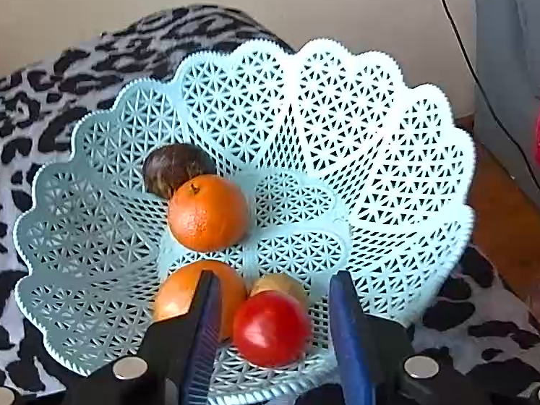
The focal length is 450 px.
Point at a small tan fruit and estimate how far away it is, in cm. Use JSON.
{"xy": [277, 283], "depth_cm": 18.3}
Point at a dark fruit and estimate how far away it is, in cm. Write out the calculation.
Pixel: (172, 163)
Opposite edges: (144, 183), (204, 151)
Size in pixels = √((204 − 144)² + (183 − 151)²) = 68 px
Actual size ≈ 3.7 cm
Distance from the camera = focal length × actual size ÷ size in pixels = 450 × 3.7 ÷ 68 = 24.5 cm
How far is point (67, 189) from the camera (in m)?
0.232
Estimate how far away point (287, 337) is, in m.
0.158
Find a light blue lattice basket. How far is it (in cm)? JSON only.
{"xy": [103, 207], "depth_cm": 24.3}
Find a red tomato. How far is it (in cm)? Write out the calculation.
Pixel: (271, 327)
Opposite edges: (232, 326), (310, 333)
Size in pixels = √((310 − 232)² + (333 − 326)²) = 78 px
Actual size ≈ 3.0 cm
Distance from the camera = focal length × actual size ÷ size in pixels = 450 × 3.0 ÷ 78 = 17.3 cm
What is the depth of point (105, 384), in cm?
7.1
